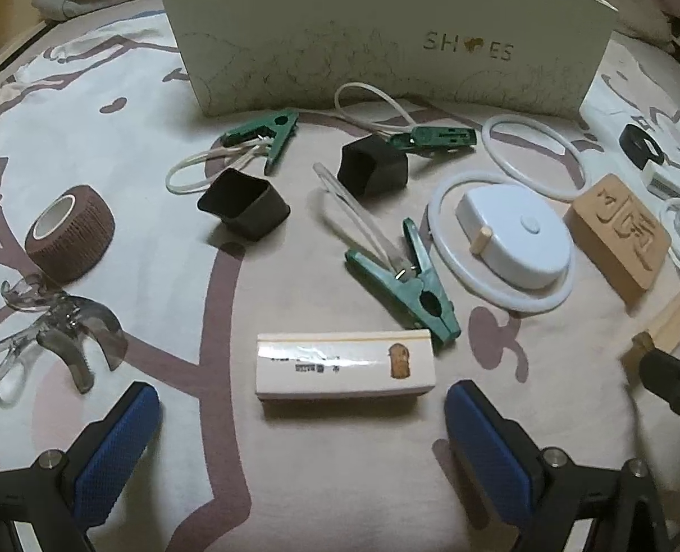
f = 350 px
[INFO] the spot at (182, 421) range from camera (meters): 0.102
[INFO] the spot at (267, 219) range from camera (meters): 0.138
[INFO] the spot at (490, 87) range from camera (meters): 0.201
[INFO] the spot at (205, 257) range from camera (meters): 0.138
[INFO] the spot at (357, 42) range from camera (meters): 0.171
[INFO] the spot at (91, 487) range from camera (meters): 0.054
